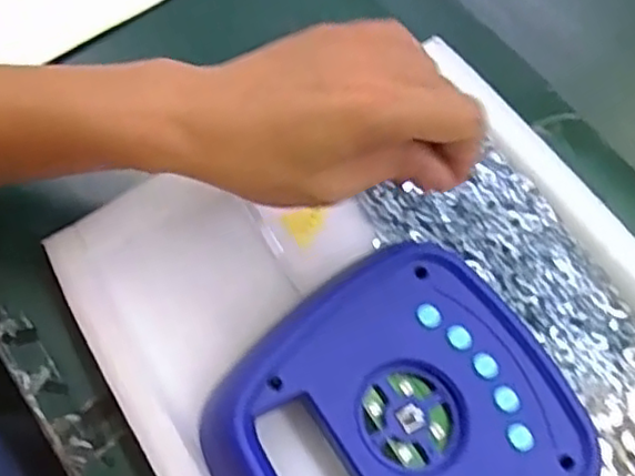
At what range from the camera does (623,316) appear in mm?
432

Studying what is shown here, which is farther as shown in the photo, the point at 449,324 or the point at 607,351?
the point at 607,351

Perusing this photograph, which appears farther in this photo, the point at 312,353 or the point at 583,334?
the point at 583,334

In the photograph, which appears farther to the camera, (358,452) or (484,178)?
(484,178)

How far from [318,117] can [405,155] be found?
0.056 meters

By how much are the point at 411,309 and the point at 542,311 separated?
0.285 feet

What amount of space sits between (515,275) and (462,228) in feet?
0.131

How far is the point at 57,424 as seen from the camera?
384 mm

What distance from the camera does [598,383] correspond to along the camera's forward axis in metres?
0.420

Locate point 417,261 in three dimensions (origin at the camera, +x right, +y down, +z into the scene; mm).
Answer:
(52, 12, 394)

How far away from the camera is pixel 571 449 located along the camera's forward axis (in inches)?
14.56

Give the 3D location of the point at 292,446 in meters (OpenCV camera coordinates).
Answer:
(-0.015, 0.108, 0.375)

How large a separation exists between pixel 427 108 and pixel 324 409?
155 mm

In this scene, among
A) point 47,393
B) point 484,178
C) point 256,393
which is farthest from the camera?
point 484,178

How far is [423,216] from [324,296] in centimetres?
9.2

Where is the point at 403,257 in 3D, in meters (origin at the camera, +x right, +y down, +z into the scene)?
(0.045, 0.010, 0.393)

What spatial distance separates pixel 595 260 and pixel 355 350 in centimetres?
16.3

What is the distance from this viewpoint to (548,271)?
432 millimetres

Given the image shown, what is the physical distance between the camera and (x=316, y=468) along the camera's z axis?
37.4 cm

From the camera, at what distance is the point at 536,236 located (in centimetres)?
43.9

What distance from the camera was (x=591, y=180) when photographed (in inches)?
19.82

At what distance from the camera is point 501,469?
0.362 meters

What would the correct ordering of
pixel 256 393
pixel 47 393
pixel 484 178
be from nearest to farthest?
pixel 256 393
pixel 47 393
pixel 484 178
